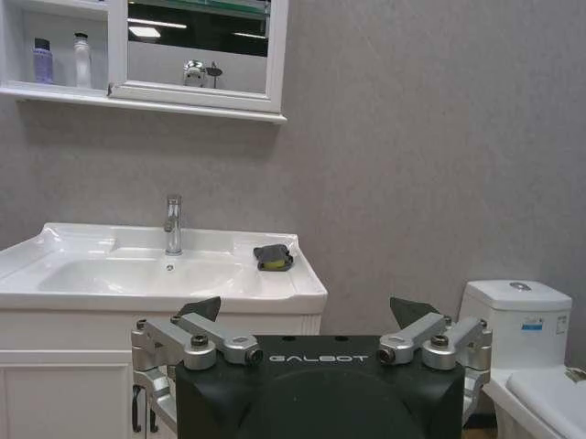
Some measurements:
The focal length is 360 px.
[request] What's the distance to the point at x=426, y=198 from the camera position?
A. 508.6 cm B. 1061.9 cm C. 116.7 cm D. 243.6 cm
[reply] C.
[request] what depth is the point at x=516, y=300 at
A. 68.2 cm B. 110.3 cm C. 178.5 cm
[reply] B.
[request] What is the direct line distance between the point at x=355, y=259 and the point at x=516, y=300?
A. 51.0 cm B. 14.0 cm C. 26.8 cm D. 97.1 cm
[reply] A.
[request] From the camera, how far is the point at x=77, y=326?
A. 116.9 cm B. 38.7 cm C. 67.3 cm
[reply] C.
[request] What depth does the camera see the point at x=538, y=305 at?
A. 63.9 cm B. 111.5 cm
[reply] B.
[request] What's the depth to the point at x=355, y=259?
A. 75.9 cm B. 117.8 cm C. 48.8 cm
[reply] B.
[request] The point at x=130, y=224 — depth?
A. 107.3 cm B. 48.9 cm C. 10.2 cm D. 22.3 cm
[reply] A.
[request] Give me the depth of the point at x=571, y=261.
A. 273.0 cm B. 127.5 cm C. 1251.9 cm D. 584.6 cm
[reply] B.
